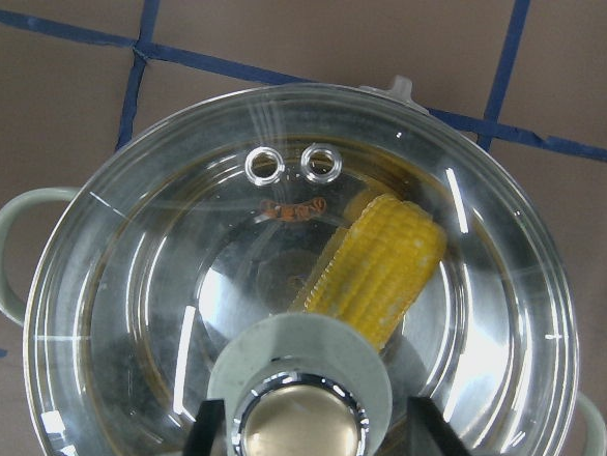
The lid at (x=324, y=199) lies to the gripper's right.
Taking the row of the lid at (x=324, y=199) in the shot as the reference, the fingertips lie below it.
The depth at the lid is 24.6 centimeters.
